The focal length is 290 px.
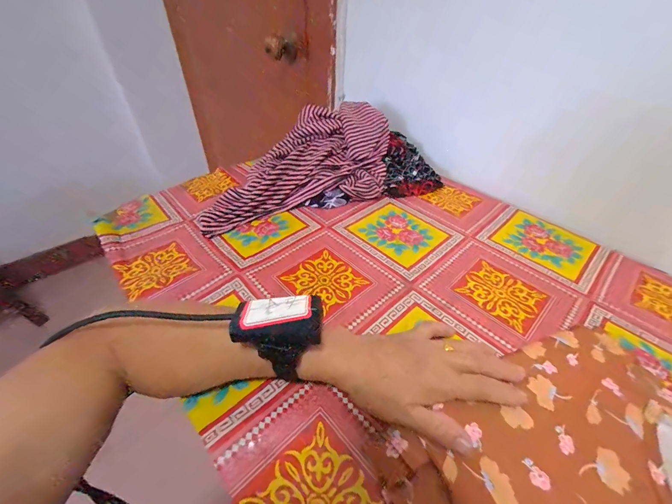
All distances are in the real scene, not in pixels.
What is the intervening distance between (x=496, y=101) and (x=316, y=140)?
0.53 m

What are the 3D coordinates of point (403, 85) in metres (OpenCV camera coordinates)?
(0.165, -0.408, 0.720)

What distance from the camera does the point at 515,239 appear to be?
0.44 meters

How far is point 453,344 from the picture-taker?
0.28 meters

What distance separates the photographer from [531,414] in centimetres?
24.3

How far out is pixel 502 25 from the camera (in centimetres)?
64.1

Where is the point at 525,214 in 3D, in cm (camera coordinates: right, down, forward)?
(31.5, -6.3, 48.9)

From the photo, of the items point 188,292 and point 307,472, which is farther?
point 188,292

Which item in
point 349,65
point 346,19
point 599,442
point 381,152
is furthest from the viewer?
point 349,65

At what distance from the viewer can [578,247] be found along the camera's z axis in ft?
1.42

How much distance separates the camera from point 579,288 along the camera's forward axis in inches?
14.74

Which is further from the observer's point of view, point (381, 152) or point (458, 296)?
point (381, 152)

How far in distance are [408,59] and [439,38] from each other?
7.5cm

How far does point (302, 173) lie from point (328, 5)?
380 millimetres

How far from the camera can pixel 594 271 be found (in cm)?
39.8

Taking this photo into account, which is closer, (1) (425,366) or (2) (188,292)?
(1) (425,366)

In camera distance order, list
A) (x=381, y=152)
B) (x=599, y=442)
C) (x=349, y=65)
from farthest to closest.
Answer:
1. (x=349, y=65)
2. (x=381, y=152)
3. (x=599, y=442)

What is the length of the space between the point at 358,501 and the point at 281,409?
0.292ft

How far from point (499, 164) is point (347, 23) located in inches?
20.63

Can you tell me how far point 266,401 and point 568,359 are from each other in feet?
0.94

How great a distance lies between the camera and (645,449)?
23.2 centimetres

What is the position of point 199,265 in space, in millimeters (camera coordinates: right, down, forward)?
(-178, 18, 384)

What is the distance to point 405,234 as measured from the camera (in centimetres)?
44.7
